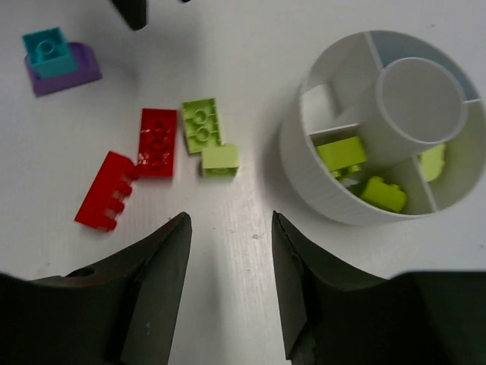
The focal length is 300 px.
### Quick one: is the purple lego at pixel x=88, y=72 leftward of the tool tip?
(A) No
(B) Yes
B

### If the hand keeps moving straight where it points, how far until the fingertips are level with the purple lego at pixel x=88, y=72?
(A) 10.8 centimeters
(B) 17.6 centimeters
B

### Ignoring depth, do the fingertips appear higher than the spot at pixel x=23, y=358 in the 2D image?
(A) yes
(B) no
A

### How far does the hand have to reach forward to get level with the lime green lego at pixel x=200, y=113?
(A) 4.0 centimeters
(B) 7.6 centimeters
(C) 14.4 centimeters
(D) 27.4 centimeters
C

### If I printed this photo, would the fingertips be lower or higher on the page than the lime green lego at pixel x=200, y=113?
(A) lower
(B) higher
A

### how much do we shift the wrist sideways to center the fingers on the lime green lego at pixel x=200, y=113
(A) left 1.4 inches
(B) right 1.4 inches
A

